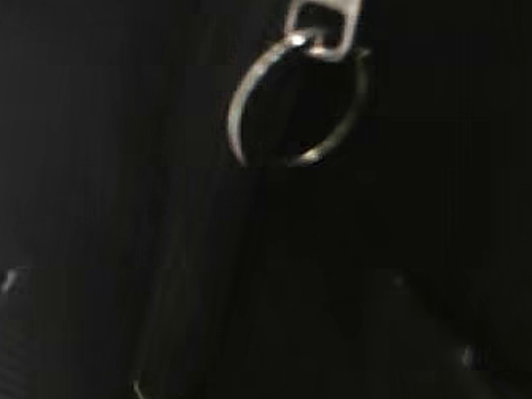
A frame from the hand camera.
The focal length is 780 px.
Q: How far do the fingertips need to slide left or right to match up with the bag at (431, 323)? No need to be exact. Write numbers in words.
A: right: three centimetres
